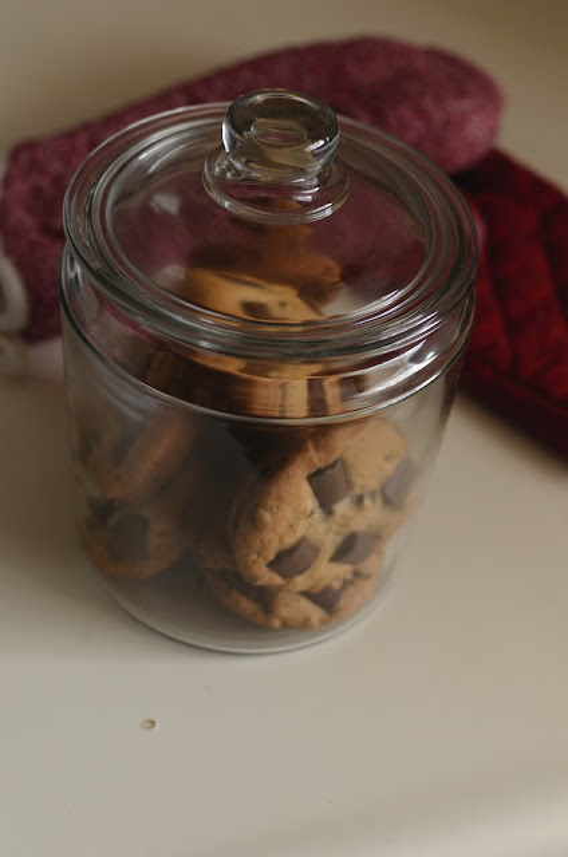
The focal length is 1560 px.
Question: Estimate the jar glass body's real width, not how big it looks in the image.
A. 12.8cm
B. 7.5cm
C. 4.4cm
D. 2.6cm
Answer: A

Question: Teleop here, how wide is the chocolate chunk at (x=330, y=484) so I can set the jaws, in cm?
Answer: 1.5cm

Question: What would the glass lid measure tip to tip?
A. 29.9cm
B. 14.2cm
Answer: B

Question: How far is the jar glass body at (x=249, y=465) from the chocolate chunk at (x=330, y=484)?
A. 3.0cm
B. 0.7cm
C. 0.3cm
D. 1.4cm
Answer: A

